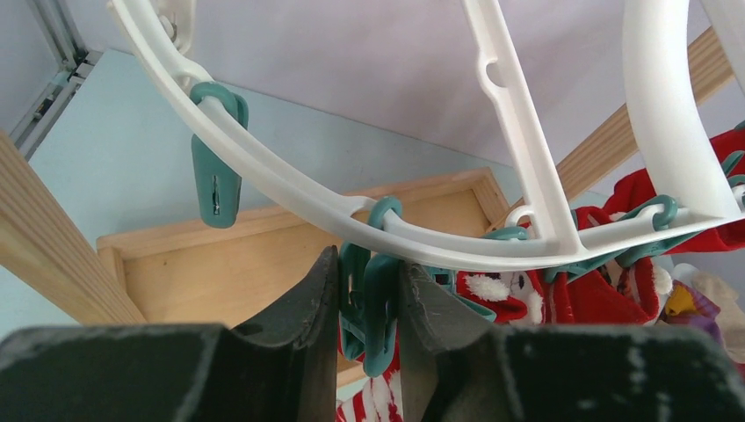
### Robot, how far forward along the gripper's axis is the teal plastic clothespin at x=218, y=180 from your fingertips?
About 1.6 cm

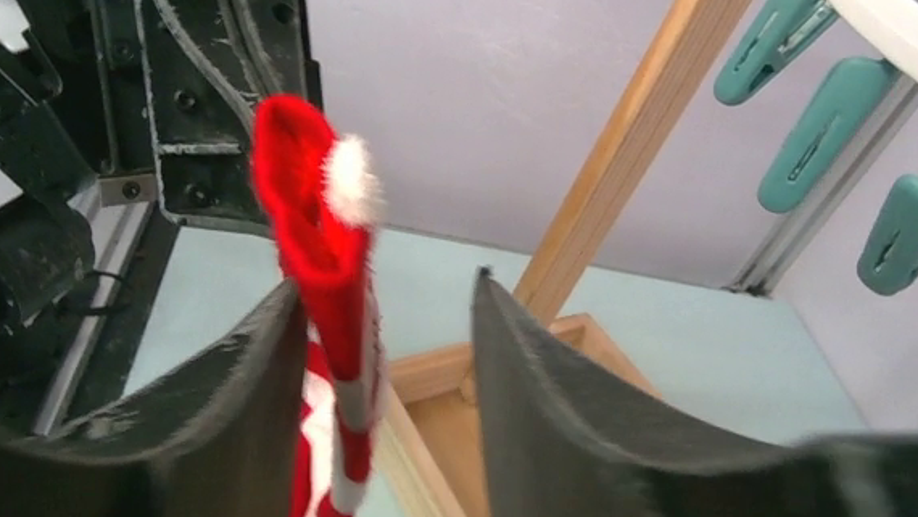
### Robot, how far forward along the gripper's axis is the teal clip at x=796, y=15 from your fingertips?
About 14.6 cm

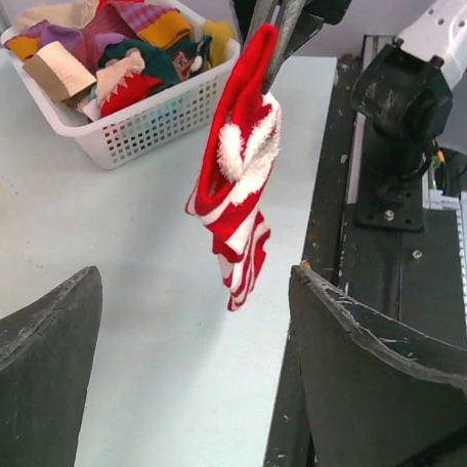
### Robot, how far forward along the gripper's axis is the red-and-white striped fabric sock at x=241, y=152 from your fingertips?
About 6.0 cm

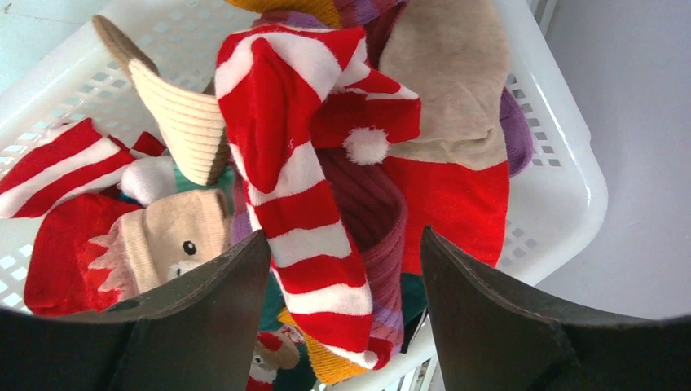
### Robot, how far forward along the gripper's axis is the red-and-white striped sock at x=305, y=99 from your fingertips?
About 2.1 cm

